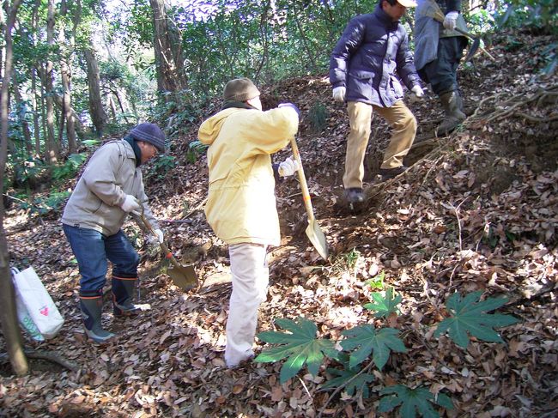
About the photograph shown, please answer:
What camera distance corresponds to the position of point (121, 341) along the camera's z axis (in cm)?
416

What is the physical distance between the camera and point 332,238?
4332 millimetres

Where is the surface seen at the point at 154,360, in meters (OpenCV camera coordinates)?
(-1.17, 1.43, 3.75)

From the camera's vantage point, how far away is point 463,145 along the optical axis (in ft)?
14.4

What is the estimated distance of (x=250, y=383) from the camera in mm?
3109

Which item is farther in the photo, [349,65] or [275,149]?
[349,65]

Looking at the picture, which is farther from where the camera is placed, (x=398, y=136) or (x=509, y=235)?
(x=398, y=136)

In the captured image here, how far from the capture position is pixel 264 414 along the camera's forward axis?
113 inches

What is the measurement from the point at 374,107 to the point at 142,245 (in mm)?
3956

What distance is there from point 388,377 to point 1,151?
3.53 meters

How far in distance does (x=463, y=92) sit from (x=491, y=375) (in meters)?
4.52

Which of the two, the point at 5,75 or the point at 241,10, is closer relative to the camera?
the point at 5,75

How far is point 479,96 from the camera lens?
5.47 metres

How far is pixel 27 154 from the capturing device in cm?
1166

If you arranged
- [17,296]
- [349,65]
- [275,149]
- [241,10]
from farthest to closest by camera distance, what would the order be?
1. [241,10]
2. [349,65]
3. [17,296]
4. [275,149]

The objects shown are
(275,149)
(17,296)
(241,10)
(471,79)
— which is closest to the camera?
(275,149)

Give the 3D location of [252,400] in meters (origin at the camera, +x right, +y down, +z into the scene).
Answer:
(-0.20, 1.44, 3.00)

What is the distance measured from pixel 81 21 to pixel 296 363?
53.9 feet

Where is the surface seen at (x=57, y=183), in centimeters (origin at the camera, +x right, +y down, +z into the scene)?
(-581, -67, 1042)

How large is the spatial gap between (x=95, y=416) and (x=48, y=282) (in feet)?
10.9

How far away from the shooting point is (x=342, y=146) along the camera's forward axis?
5.90m

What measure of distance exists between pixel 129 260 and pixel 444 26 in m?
4.61

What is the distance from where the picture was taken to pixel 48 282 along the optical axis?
231 inches
